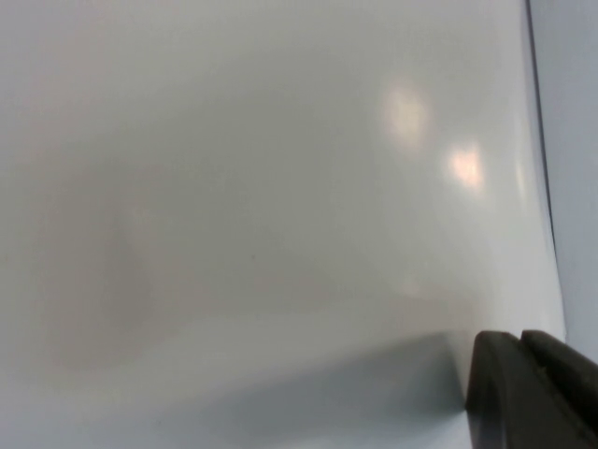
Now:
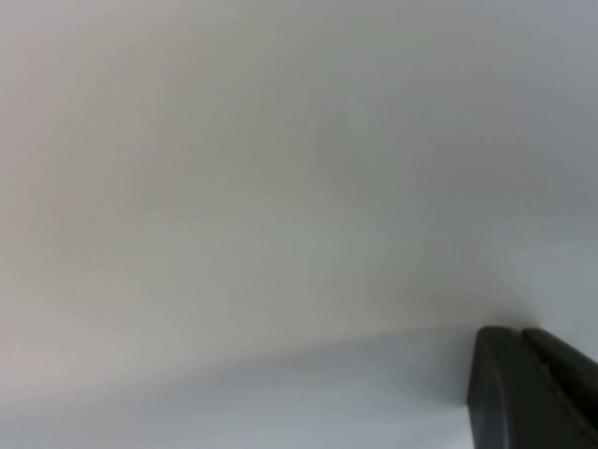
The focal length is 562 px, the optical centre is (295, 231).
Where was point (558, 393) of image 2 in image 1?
on the gripper
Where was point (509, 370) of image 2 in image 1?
on the gripper
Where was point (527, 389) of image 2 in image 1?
on the gripper
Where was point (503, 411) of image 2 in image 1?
on the gripper
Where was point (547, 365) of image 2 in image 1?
on the gripper
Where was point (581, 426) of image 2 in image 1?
on the gripper
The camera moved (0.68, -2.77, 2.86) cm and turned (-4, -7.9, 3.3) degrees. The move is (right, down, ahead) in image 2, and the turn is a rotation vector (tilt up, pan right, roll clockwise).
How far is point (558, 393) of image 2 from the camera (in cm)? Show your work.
In image 1: it moves with the camera, so can't triangulate
Depth ≈ 8.6 cm
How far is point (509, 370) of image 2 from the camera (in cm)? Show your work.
In image 1: it moves with the camera, so can't triangulate
Depth ≈ 9.2 cm
